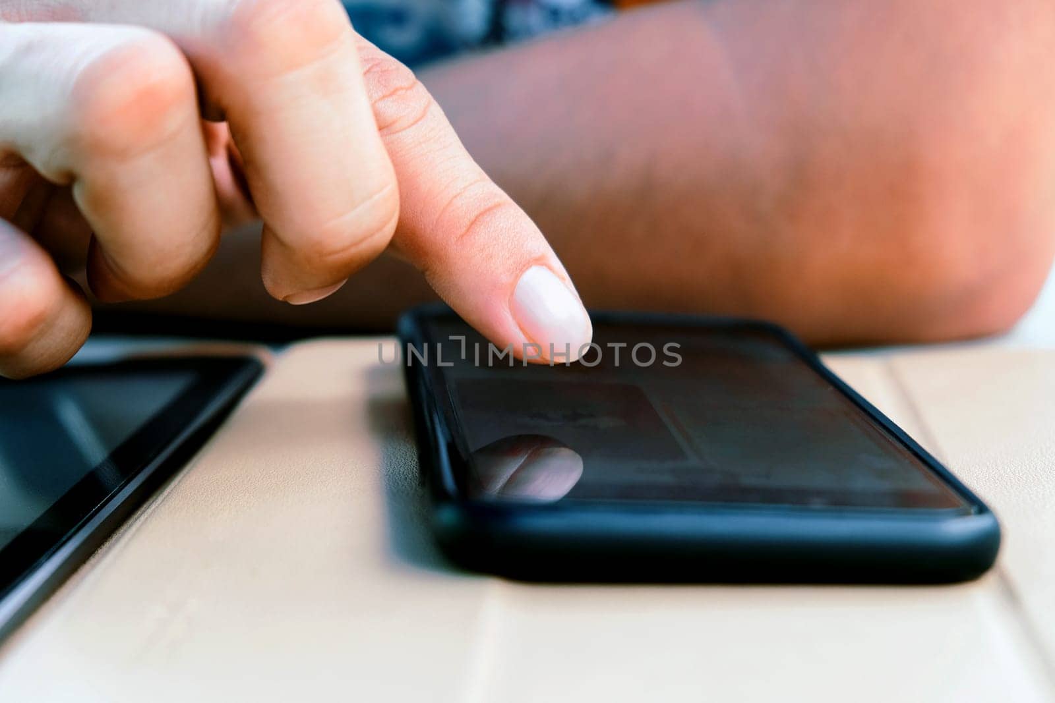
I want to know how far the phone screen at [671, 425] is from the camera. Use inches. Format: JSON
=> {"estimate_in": 7}
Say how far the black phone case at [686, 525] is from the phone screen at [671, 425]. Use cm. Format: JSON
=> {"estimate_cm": 4}
